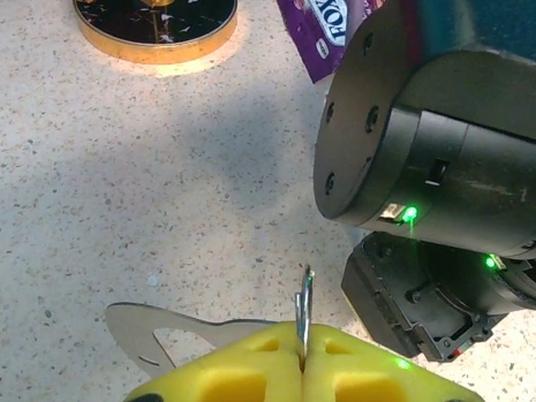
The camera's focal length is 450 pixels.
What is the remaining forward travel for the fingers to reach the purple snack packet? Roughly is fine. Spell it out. Seventeen inches
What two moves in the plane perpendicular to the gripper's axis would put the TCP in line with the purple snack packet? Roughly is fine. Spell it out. Zero inches to the right, one inch up
